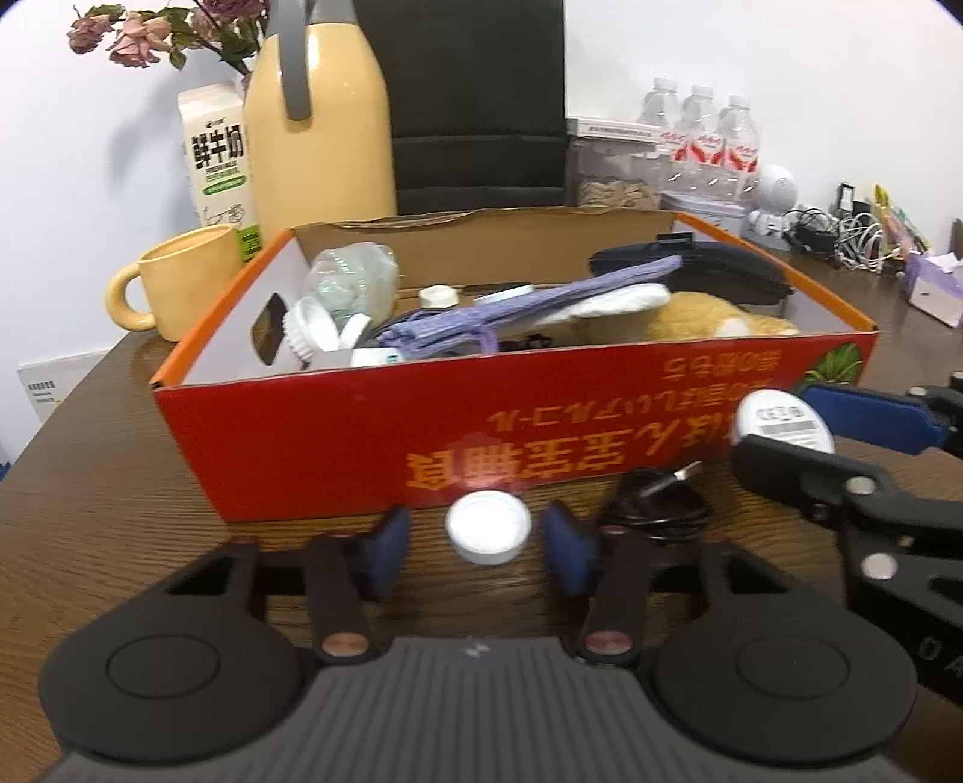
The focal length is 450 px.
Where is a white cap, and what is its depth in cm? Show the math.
Pixel: (489, 526)
Opposite edges: (445, 528), (532, 528)
Span in the image = 532 - 445 = 87 px
Physical span: about 3.1 cm
Depth = focal length * physical span / span in the image = 450 * 3.1 / 87 = 16.0 cm
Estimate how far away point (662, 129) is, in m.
0.478
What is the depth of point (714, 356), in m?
0.148
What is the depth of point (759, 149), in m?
0.528
